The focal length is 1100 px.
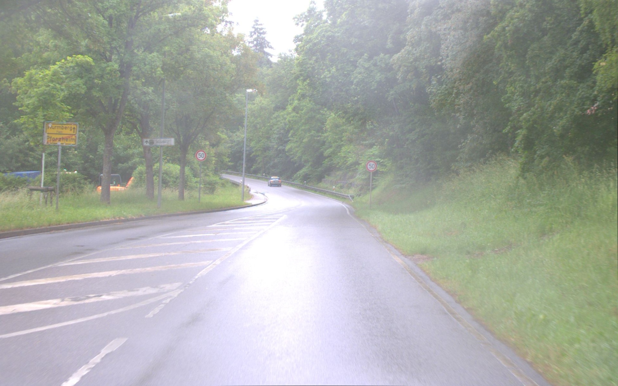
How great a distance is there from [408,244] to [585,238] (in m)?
4.98

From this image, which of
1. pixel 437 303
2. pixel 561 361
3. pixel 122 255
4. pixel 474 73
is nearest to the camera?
pixel 561 361

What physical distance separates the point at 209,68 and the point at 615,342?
4716cm

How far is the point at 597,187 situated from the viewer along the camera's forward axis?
79.1 feet

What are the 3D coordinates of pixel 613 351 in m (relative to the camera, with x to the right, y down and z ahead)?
(2.67, 1.40, 9.58)

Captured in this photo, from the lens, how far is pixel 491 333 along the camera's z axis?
422 inches

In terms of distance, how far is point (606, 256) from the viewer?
1694cm

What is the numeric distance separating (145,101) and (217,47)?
16.7 ft

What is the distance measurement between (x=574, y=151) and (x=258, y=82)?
37211 millimetres

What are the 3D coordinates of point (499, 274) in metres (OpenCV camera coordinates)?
(2.89, 1.28, 16.57)

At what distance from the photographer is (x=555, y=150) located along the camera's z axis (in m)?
25.8

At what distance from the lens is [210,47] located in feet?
177

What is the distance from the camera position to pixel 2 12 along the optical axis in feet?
97.1

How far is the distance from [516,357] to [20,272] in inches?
361

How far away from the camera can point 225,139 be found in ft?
216

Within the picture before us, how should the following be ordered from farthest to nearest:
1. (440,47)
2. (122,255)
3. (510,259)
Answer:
(440,47)
(122,255)
(510,259)

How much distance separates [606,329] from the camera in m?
11.0

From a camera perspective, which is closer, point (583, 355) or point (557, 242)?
point (583, 355)

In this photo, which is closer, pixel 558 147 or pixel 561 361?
pixel 561 361

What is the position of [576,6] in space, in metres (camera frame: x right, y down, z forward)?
(6.50, -4.37, 26.59)

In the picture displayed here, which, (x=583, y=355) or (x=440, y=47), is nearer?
(x=583, y=355)

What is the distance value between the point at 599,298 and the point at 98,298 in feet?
20.7

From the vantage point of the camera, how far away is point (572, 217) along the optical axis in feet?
77.4
